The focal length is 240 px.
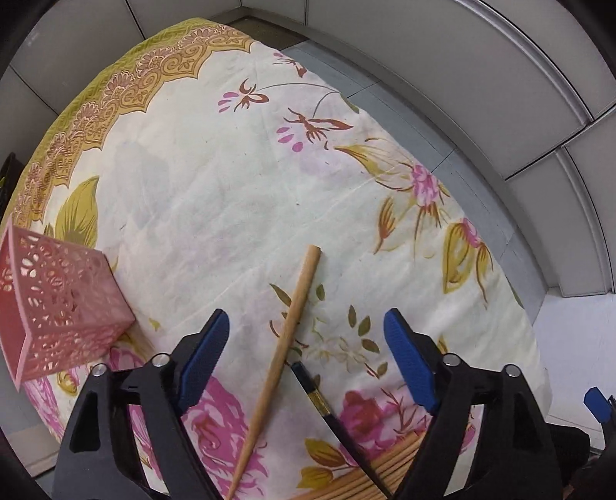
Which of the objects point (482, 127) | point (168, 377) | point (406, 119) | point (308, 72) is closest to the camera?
point (168, 377)

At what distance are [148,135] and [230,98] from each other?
0.08 meters

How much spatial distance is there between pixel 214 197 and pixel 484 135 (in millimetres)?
579

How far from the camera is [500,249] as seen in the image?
1.594ft

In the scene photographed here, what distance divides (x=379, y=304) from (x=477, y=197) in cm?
57.4

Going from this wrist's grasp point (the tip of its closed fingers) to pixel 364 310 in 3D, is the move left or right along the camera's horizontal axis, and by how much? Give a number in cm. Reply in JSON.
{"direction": "right", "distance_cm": 3.6}

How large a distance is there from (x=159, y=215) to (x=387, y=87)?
0.70 m

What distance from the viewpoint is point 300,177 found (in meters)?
0.16

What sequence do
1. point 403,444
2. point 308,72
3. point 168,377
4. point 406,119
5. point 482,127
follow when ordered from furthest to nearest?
point 406,119 → point 482,127 → point 308,72 → point 403,444 → point 168,377

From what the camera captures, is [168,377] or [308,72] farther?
[308,72]

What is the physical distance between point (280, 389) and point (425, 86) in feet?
2.12

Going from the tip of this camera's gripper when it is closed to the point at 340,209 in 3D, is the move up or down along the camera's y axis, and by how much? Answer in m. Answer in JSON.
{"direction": "up", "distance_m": 0.062}

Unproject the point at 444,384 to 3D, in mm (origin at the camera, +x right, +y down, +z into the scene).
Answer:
(45, 45, 60)

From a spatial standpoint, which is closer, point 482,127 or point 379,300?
point 379,300

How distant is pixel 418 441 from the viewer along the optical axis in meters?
0.12

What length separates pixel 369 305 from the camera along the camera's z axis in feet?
0.47

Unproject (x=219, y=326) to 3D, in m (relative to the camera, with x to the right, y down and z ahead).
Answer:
(-0.041, 0.035, 0.101)

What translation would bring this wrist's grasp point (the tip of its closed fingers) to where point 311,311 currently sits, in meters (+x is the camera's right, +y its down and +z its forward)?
(0.002, 0.002, 0.012)

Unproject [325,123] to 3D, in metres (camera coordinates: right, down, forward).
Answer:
(0.014, -0.099, 0.165)

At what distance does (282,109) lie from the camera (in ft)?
0.54

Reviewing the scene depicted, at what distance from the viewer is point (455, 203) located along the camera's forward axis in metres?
0.16

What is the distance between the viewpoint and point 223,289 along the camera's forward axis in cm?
14.4

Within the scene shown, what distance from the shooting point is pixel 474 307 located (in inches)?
5.61

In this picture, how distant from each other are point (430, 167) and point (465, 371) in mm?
574

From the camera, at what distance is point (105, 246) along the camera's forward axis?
0.469 feet

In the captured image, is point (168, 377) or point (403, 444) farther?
point (403, 444)

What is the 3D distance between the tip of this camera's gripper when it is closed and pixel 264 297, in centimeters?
3.0
